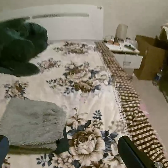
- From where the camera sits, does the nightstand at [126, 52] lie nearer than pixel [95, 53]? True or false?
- false
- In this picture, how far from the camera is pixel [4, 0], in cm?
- about 111.6 centimetres
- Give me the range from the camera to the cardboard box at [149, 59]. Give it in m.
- about 1.565 metres
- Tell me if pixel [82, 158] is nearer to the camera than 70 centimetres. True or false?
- true
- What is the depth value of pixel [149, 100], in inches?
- about 60.0 inches
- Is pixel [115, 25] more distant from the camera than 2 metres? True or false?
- false
